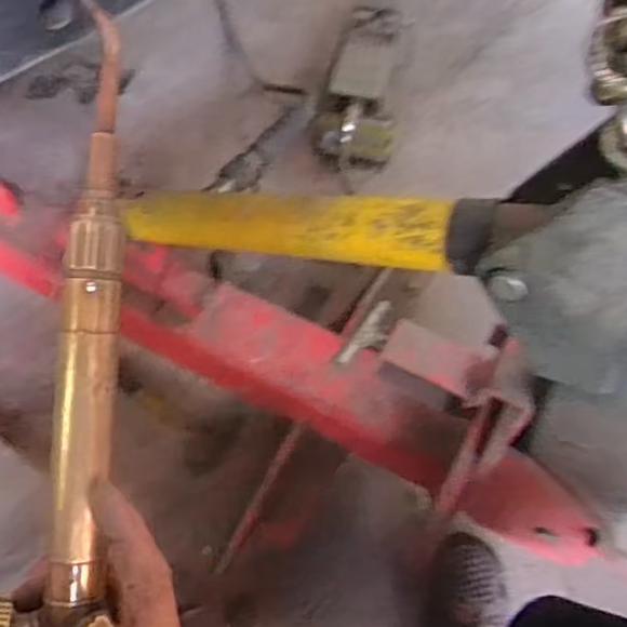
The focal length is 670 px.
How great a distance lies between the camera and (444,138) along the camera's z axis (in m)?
1.262

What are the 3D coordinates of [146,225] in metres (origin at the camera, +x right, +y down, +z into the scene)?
(-0.169, -0.089, 0.676)

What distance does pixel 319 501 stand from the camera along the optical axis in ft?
2.695

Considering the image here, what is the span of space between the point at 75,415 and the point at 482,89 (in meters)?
1.147

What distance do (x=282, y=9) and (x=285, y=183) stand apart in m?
0.386

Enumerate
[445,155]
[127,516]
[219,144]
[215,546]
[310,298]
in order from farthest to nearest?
[445,155], [219,144], [310,298], [215,546], [127,516]

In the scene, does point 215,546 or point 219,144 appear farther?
point 219,144

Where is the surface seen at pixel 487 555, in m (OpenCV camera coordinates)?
(0.206, 0.288, 0.793)

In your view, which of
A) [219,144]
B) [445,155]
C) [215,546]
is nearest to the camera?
[215,546]

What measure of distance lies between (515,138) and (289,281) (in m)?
0.482

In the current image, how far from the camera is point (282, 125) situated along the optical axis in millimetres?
764

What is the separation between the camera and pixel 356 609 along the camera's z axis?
0.819 m

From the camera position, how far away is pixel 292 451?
80.6 cm

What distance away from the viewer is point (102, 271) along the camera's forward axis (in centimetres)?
30.6

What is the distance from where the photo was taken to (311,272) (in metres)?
1.043

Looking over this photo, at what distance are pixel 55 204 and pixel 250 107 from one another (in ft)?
1.187

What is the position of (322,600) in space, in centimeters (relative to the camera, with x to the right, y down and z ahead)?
(1.1, 34.9, 81.0)

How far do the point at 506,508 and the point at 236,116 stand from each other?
0.771 m

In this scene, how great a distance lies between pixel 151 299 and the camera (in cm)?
79.8

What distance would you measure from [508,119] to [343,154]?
0.386 metres

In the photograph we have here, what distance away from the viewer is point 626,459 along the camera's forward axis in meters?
0.574

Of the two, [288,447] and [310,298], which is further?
[310,298]

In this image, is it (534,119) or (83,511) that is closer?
(83,511)
